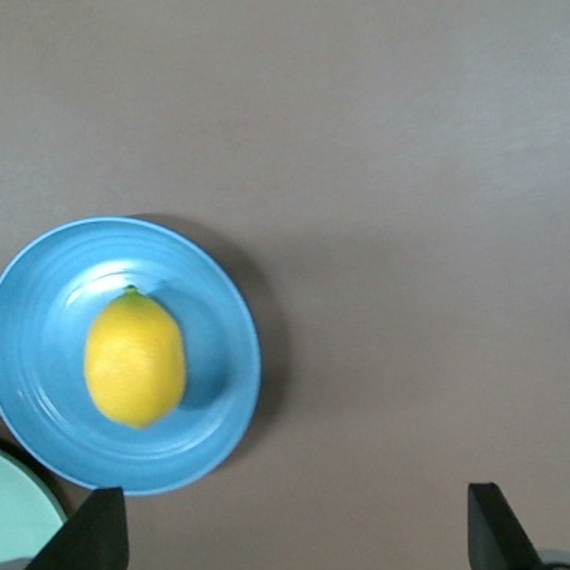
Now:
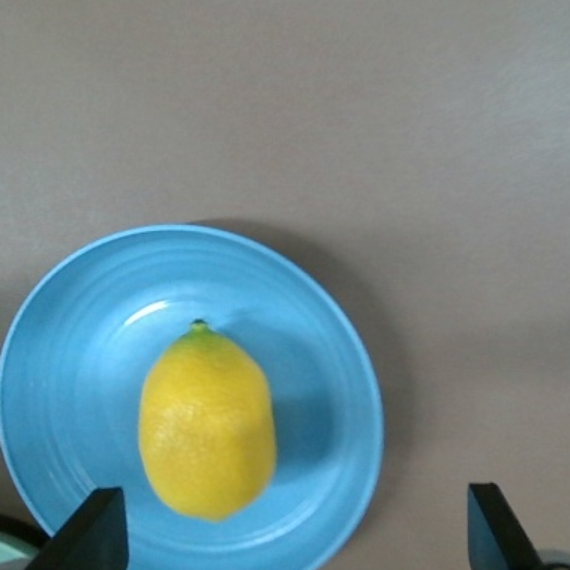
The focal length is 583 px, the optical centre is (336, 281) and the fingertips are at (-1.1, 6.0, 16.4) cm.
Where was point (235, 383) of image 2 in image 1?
[152, 329]
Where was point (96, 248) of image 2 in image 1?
[57, 233]
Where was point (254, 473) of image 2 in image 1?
[165, 392]
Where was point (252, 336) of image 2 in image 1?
[172, 300]
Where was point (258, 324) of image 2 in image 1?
[177, 291]
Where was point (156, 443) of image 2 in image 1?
[96, 368]
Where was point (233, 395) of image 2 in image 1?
[150, 336]
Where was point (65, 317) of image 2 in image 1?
[35, 283]
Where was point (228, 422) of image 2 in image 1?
[145, 354]
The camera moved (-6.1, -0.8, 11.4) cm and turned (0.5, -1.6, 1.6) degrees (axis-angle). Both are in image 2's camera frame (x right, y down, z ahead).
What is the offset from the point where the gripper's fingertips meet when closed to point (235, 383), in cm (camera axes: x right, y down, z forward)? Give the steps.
Same point in image 1: (152, 329)
Lens distortion: small
With the camera's turn undone = (152, 329) rotated by (-0.5, 1.6, -1.6) degrees = (171, 339)
Disparity in x = 171 − 235 = -64 px
Pixels from centre = 171 − 336 = -165 px
Depth = (focal length × move right − pixels from centre × move ahead) / disparity = (583 × (-6.1) − (-165) × 11.4) / (-64) = (-3556.3 − (-1881)) / (-64) = -1675.3 / (-64) = 26.2 cm
Right of the camera = (x − centre x) × depth / focal length = (235 − 336) × 26.2 / 583 = -4.5 cm
Down from the camera = (y − centre y) × depth / focal length = (383 − 281) × 26.2 / 583 = 4.6 cm
Offset = (right, down, depth) − fingertips = (-4.5, 4.6, 26.2) − (-1.1, 6.0, 16.4) = (-3.4, -1.4, 9.8) cm
Between the fingers? no
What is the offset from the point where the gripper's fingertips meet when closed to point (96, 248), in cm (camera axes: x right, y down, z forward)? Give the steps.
Same point in image 1: (57, 233)
Lens distortion: small, but the point shifts too little to triangulate reliably
Depth by eye ≈ 27.4 cm
Right of the camera = (x − centre x) × depth / focal length = (96 − 336) × 27.4 / 583 = -11.3 cm
Down from the camera = (y − centre y) × depth / focal length = (248 − 281) × 27.4 / 583 = -1.6 cm
Offset = (right, down, depth) − fingertips = (-11.3, -1.6, 27.4) − (-1.1, 6.0, 16.4) = (-10.2, -7.6, 11.0) cm
Between the fingers? no
